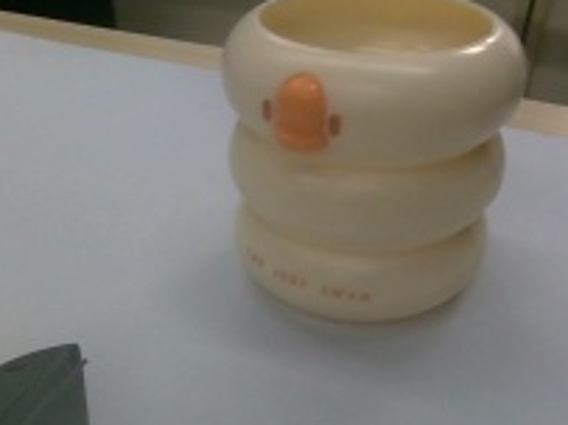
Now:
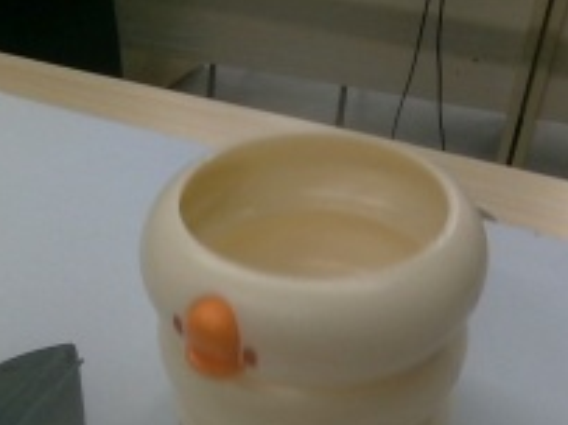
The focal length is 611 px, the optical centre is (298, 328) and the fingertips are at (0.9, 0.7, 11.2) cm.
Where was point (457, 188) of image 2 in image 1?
[497, 16]
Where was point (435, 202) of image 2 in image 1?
[480, 22]
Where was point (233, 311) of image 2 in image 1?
[322, 84]
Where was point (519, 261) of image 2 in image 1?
[532, 152]
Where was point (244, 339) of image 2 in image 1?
[331, 107]
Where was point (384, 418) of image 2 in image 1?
[441, 207]
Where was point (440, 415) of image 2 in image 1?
[482, 230]
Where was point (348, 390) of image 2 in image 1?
[413, 171]
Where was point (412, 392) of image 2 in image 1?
[464, 186]
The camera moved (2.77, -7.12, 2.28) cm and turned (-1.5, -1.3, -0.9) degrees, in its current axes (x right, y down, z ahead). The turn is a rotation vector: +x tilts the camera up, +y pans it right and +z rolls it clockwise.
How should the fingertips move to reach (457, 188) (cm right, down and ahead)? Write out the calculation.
Match in image 1: (497, 16)
Lens distortion: small
Corrected for the turn = (497, 16) rotated by (1.5, 1.3, 0.9) degrees = (520, -4)
Disparity in y = -4 - 188 = -192 px
Pixels from centre = -4 - 328 = -332 px
Depth = (focal length * move down - pixels from centre * move ahead) / disparity = (611 * (-7.12) - (-332) * 2.28) / (-192) = (-4350.32 - (-756.96)) / (-192) = -3593.36 / (-192) = 18.7 cm
Right of the camera = (x - centre x) * depth / focal length = (457 - 298) * 18.7 / 611 = 4.9 cm
Down from the camera = (y - centre y) * depth / focal length = (188 - 328) * 18.7 / 611 = -4.3 cm
Offset = (right, down, depth) - fingertips = (4.9, -4.3, 18.7) - (0.9, 0.7, 11.2) = (4.0, -5.0, 7.5) cm
Would closing now pinch that exact spot? no
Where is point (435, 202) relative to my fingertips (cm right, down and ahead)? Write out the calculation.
Match in image 1: (480, 22)
Lens distortion: small
Corrected for the turn = (480, 22) rotated by (1.5, 1.3, 0.9) degrees = (503, 3)
Disparity in y = 3 - 202 = -199 px
Pixels from centre = 3 - 328 = -325 px
Depth = (focal length * move down - pixels from centre * move ahead) / disparity = (611 * (-7.12) - (-325) * 2.28) / (-199) = (-4350.32 - (-741)) / (-199) = -3609.32 / (-199) = 18.1 cm
Right of the camera = (x - centre x) * depth / focal length = (435 - 298) * 18.1 / 611 = 4.1 cm
Down from the camera = (y - centre y) * depth / focal length = (202 - 328) * 18.1 / 611 = -3.7 cm
Offset = (right, down, depth) - fingertips = (4.1, -3.7, 18.1) - (0.9, 0.7, 11.2) = (3.2, -4.4, 6.9) cm
Would closing now pinch that exact spot? no
